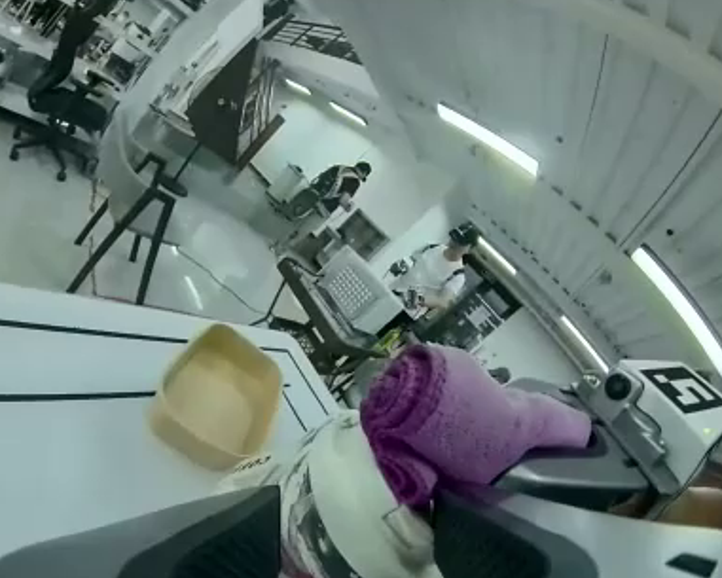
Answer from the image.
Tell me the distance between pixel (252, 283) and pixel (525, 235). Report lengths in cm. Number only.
425.7
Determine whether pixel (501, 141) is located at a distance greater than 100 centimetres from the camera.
Yes.
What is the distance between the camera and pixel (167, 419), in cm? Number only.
19.2
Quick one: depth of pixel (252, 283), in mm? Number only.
2781
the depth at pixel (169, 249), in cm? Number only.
206.2
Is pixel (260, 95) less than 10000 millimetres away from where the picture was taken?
Yes.
